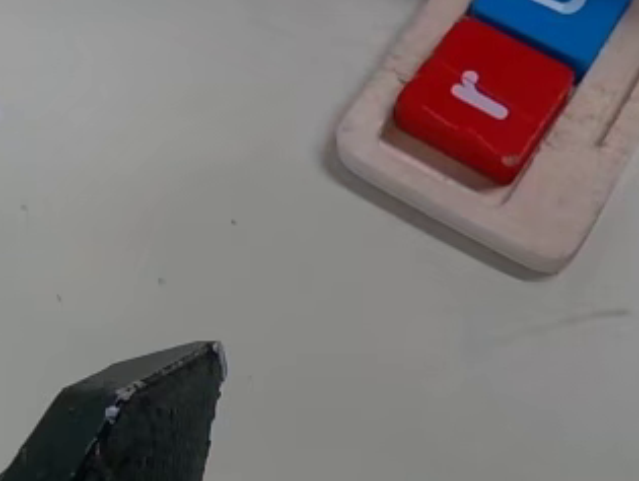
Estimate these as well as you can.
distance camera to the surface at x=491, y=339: 16cm.
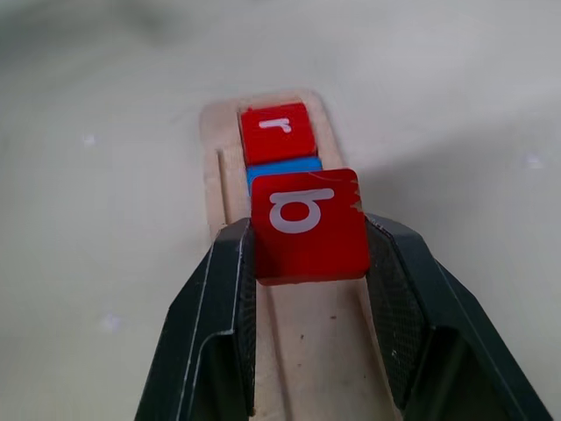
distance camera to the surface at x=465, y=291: 6cm.
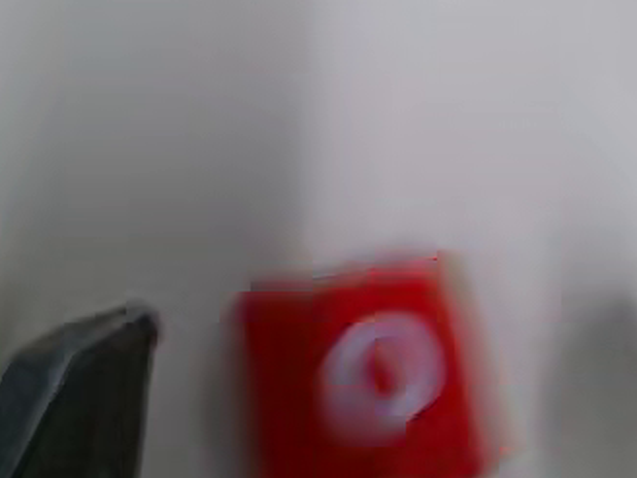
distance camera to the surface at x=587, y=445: 10cm.
